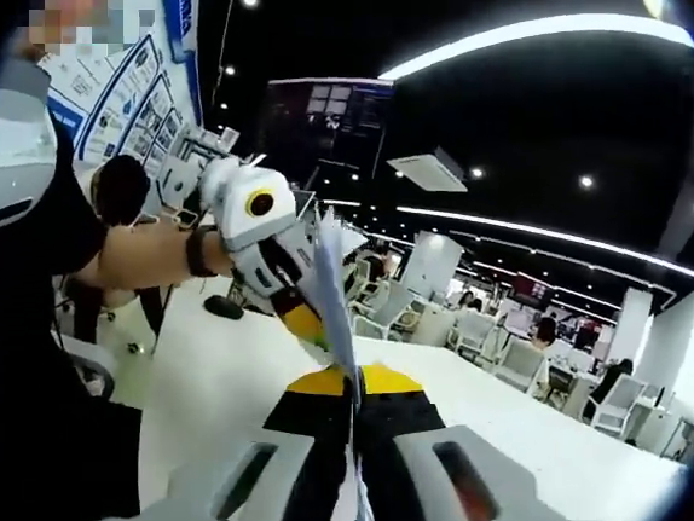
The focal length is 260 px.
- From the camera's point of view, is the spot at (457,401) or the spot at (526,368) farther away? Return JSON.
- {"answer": "spot at (526,368)"}
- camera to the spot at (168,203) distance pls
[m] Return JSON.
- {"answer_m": 3.29}
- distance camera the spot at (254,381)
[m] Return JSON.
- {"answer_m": 0.37}
